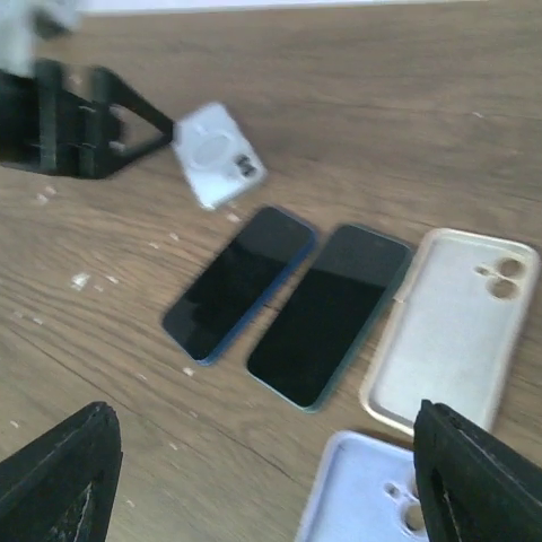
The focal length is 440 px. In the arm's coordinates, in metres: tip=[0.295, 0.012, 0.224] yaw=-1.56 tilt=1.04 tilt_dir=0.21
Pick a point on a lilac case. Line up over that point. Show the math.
Lilac case: pixel (361, 501)
Spot straight below the gripper: (381, 509)
Gap right in the image ≈ -0.011 m
Gap up in the image ≈ 0.005 m
Image right, in the arm's axes = (cos(yaw), sin(yaw)) = (cos(-1.56), sin(-1.56)) = (0.011, -1.000)
Image up, in the arm's axes = (-sin(yaw), cos(yaw)) = (1.000, 0.011)
Move = gap right · image right + gap up · image up = -0.011 · (0.011, -1.000) + 0.005 · (1.000, 0.011) = (0.005, 0.011) m
Target = tip + move = (0.295, 0.012) + (0.005, 0.011) = (0.300, 0.023) m
Distance to move = √(0.005² + 0.011²) = 0.012 m
Lined up already (within 0.02 m)? 0.012 < 0.02, so yes
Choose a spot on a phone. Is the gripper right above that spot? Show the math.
Phone: pixel (299, 358)
Spot straight below the gripper: (381, 509)
Gap right in the image ≈ -0.044 m
Gap up in the image ≈ 0.100 m
Image right, in the arm's axes = (cos(yaw), sin(yaw)) = (cos(-1.56), sin(-1.56)) = (0.011, -1.000)
Image up, in the arm's axes = (-sin(yaw), cos(yaw)) = (1.000, 0.011)
Move = gap right · image right + gap up · image up = -0.044 · (0.011, -1.000) + 0.100 · (1.000, 0.011) = (0.100, 0.045) m
Target = tip + move = (0.295, 0.012) + (0.100, 0.045) = (0.395, 0.057) m
Distance to move = √(0.100² + 0.045²) = 0.110 m
Lined up (within 0.02 m)? 0.110 ≥ 0.02, so no
